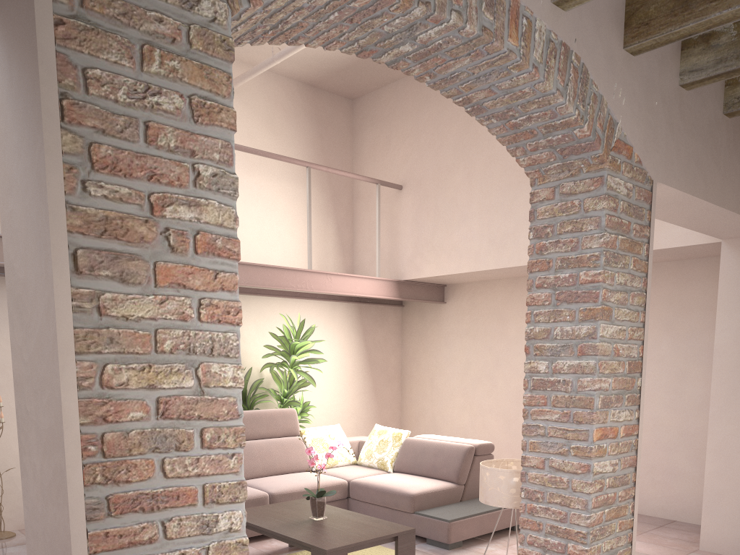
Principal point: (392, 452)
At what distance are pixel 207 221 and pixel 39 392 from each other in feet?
1.86

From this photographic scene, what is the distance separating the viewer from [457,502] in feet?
17.7

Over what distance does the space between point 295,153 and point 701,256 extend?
4167mm

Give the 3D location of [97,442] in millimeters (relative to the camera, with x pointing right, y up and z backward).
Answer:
(-663, 22, -1476)

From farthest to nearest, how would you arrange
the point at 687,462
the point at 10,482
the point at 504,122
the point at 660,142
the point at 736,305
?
the point at 687,462 > the point at 10,482 > the point at 736,305 > the point at 660,142 > the point at 504,122

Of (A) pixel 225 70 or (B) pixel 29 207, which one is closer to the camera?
(B) pixel 29 207

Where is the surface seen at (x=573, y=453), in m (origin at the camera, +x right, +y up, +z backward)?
(0.84, 0.00, -3.03)

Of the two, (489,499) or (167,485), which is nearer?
(167,485)

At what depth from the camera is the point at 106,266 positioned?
1448mm

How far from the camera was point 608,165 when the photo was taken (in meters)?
2.79

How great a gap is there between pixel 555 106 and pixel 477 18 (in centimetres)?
56

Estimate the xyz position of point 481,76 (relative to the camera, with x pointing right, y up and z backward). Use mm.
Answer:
(336, 1412, -2458)

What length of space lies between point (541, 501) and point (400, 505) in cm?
207

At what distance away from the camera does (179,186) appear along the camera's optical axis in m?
1.54

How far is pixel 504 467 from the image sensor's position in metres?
3.78

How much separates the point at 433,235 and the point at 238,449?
5.43 m

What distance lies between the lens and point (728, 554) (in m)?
4.74

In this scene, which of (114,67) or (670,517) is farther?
(670,517)

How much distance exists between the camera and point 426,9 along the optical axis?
2.00m

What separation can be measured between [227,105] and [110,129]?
12.4 inches

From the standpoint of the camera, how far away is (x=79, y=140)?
1.38 m

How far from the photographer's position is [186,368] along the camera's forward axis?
1.60 meters

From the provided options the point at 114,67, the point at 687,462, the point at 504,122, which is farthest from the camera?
the point at 687,462
